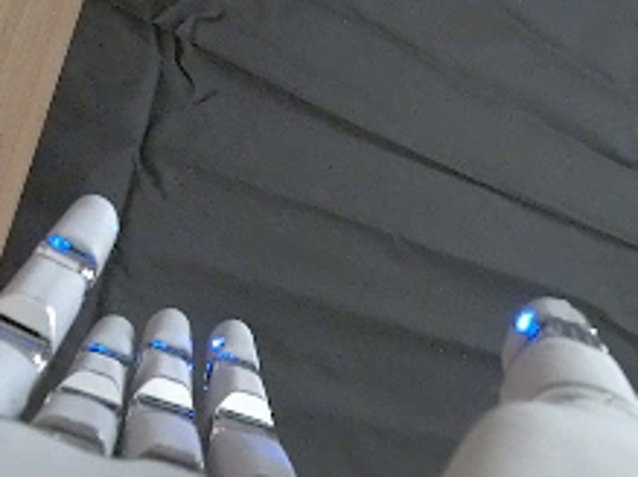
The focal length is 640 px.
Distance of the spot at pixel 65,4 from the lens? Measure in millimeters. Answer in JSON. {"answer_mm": 467}
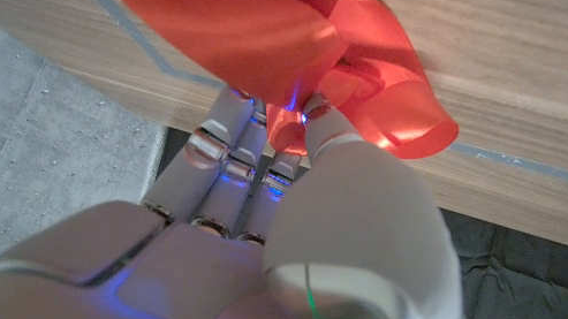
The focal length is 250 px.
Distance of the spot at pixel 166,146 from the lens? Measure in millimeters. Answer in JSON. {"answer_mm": 647}
